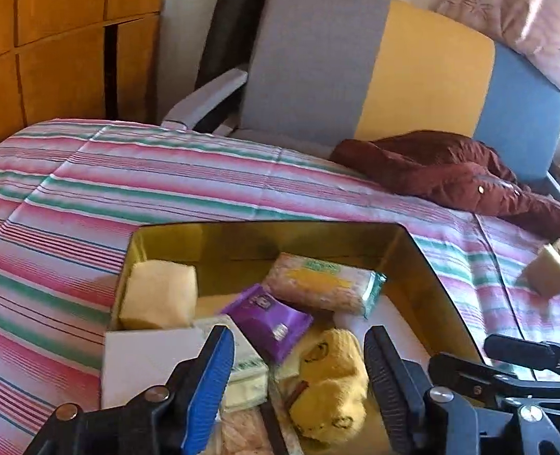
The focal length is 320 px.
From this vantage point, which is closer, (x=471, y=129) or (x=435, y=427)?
(x=435, y=427)

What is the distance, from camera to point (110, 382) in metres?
0.114

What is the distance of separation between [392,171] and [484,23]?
2.981 feet

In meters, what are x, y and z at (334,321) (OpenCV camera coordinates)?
(0.048, 0.083, 0.270)

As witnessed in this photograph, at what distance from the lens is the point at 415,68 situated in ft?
2.694

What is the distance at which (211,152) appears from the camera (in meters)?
0.475

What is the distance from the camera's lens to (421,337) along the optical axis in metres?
0.275

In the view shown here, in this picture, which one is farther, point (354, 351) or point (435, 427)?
point (354, 351)

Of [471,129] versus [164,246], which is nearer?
[164,246]

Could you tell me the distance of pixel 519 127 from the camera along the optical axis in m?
0.819

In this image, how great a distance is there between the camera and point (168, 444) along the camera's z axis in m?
0.060

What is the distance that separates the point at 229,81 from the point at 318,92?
0.902 ft

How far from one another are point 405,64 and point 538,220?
608mm

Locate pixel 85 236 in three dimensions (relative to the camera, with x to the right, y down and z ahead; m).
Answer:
(-0.219, 0.007, 0.312)

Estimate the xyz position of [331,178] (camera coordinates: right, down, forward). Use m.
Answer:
(0.076, -0.073, 0.466)

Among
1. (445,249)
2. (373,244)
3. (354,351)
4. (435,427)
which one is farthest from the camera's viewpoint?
(445,249)

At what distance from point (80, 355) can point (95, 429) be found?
198 mm

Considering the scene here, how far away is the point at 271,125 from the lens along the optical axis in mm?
992

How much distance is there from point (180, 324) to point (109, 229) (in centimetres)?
17.6

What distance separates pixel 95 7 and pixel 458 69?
3.714 ft

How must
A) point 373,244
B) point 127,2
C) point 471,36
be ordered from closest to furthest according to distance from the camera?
point 373,244
point 471,36
point 127,2

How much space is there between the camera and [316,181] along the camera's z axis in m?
0.452

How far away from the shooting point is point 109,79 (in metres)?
0.917
